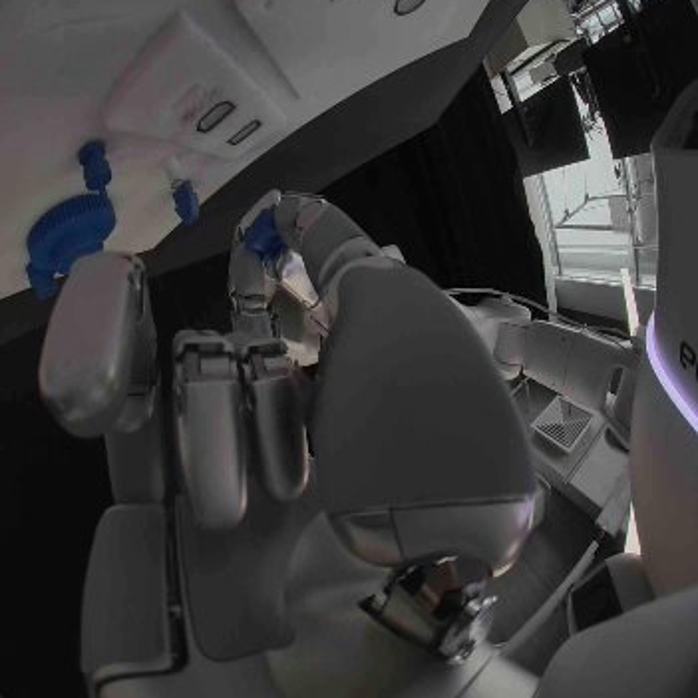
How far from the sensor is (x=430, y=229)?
1.282m

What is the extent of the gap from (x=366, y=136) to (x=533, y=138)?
138.8 centimetres

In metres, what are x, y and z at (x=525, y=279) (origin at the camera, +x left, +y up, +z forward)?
(-1.008, 0.280, 1.318)

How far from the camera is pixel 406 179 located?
1.221m

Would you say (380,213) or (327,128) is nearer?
(327,128)

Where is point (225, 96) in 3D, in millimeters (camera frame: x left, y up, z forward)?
(59, 101, 98)

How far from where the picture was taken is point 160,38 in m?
0.050

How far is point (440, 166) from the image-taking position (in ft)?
3.919

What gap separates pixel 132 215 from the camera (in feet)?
0.508

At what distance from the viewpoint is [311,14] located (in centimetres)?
7.6

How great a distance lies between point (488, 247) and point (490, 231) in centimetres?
6.9

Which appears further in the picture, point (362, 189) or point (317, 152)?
point (362, 189)

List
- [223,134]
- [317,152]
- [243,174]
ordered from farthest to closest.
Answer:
[317,152], [243,174], [223,134]

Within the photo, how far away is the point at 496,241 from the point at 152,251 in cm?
150.8

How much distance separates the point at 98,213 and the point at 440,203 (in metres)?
1.413

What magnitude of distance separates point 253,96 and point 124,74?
7.4 cm

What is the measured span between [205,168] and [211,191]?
5.7 centimetres

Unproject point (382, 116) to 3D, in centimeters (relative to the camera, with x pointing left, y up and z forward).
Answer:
(-5.3, 24.7, 30.1)

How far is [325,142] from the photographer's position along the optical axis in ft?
0.954

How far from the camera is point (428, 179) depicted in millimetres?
1211

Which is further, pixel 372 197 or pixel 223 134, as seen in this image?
pixel 372 197

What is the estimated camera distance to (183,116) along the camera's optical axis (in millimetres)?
91

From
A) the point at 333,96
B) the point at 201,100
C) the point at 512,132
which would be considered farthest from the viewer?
the point at 512,132
